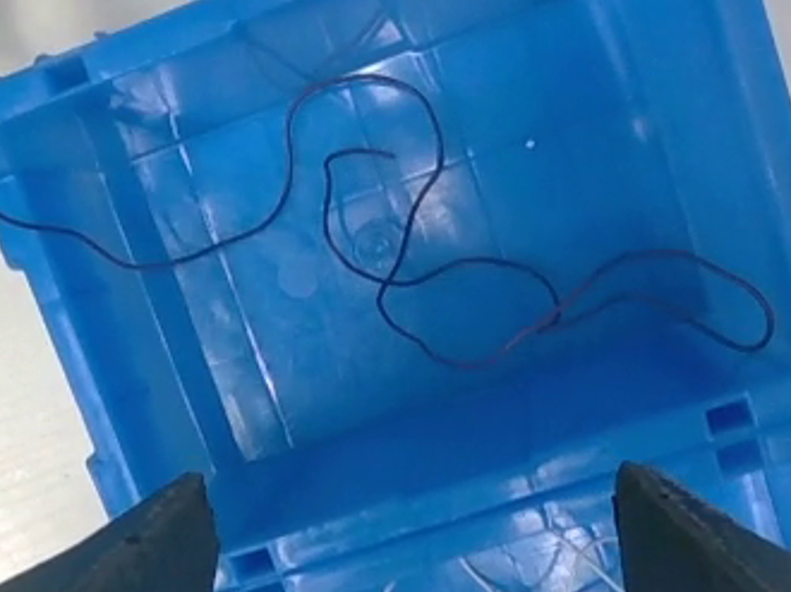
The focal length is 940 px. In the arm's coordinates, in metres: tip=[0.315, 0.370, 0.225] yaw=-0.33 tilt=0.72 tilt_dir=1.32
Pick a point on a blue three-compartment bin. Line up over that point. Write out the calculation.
Blue three-compartment bin: pixel (571, 10)
Going straight down, the gripper lands at: (462, 334)
Gap right in the image ~ 0.038 m
Gap up in the image ~ 0.114 m
Image right, in the arm's axes = (cos(yaw), sin(yaw)) = (cos(-0.33), sin(-0.33)) = (0.946, -0.324)
Image up, in the arm's axes = (-sin(yaw), cos(yaw)) = (0.324, 0.946)
Move = gap right * image right + gap up * image up = 0.038 * (0.946, -0.324) + 0.114 * (0.324, 0.946) = (0.073, 0.096) m
Goal = tip + move = (0.315, 0.370) + (0.073, 0.096) = (0.388, 0.466) m
Length of the move = sqrt(0.073**2 + 0.096**2) = 0.121 m
Lined up before the move (within 0.02 m)? 0.121 >= 0.02, so no
